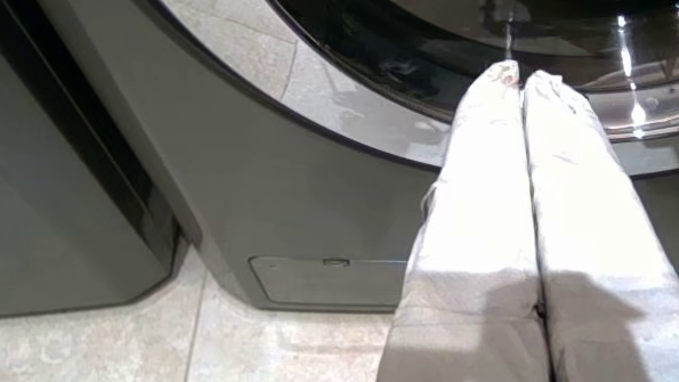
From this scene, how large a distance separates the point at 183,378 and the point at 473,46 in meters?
0.521

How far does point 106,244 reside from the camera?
28.98 inches

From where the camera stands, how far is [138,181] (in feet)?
2.444

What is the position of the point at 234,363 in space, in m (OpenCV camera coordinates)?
(-0.104, 0.178, 0.815)

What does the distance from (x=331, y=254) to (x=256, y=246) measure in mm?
66

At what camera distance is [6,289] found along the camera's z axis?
2.585ft

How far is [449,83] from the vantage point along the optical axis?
0.461 meters

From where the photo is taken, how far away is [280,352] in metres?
0.813

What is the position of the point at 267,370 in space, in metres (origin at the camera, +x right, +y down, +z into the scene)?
(-0.070, 0.184, 0.806)

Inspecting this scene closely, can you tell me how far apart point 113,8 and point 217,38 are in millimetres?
57

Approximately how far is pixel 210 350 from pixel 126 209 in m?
0.189

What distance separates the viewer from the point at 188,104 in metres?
0.494

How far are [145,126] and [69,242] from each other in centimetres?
22.7

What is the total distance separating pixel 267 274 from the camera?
72.8 cm

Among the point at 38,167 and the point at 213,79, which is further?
the point at 38,167

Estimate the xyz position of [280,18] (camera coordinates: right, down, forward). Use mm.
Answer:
(-30, -92, 399)

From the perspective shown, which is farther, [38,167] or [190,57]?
[38,167]

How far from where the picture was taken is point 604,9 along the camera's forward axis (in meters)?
0.408

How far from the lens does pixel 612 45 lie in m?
0.436

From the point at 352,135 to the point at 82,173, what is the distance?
0.884 ft
